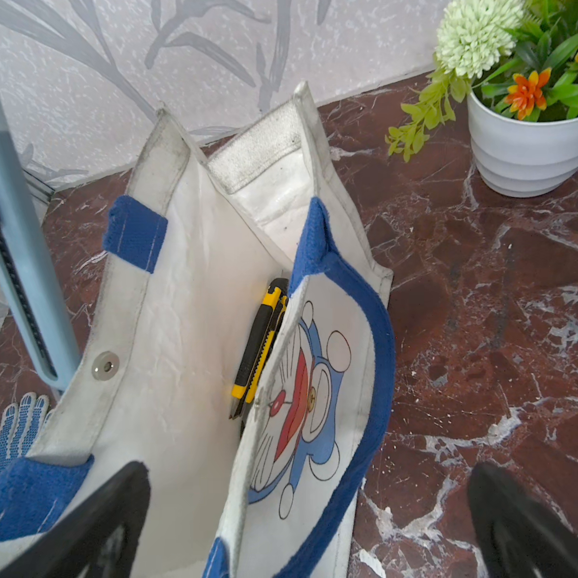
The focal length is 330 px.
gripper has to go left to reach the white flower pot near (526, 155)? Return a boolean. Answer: False
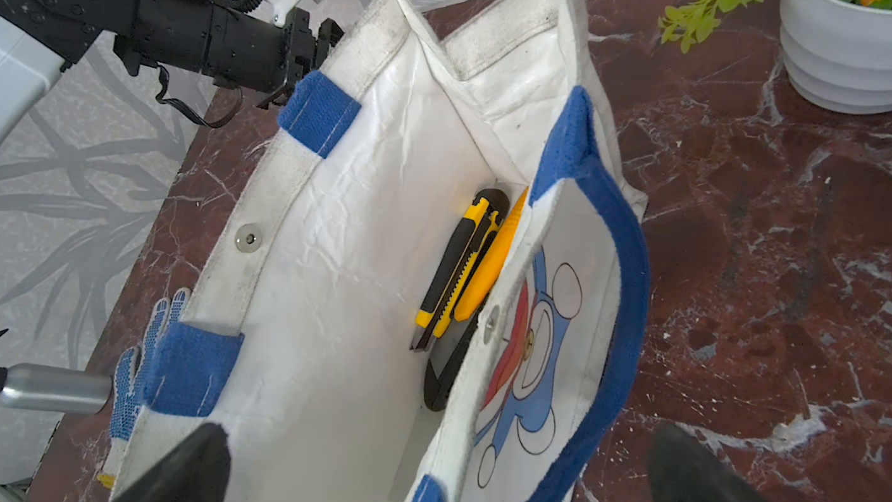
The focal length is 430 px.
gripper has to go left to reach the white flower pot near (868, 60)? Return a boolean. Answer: False
